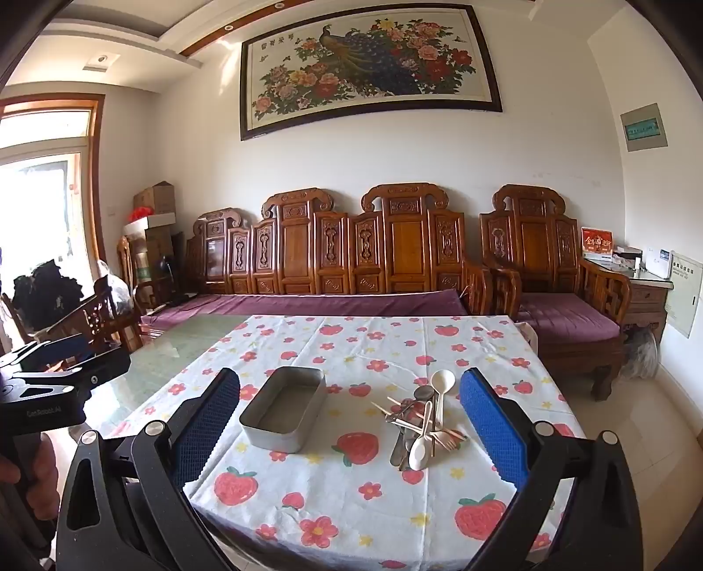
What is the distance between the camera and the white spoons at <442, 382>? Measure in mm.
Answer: approx. 561 millimeters
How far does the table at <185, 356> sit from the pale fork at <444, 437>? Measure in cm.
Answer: approx. 80.5 centimeters
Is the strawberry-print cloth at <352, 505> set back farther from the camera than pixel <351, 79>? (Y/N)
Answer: N
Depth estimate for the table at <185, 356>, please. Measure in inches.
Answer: approx. 30.3 inches
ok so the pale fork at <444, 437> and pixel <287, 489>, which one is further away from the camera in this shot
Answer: the pale fork at <444, 437>
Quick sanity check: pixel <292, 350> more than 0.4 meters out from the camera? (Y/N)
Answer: Y
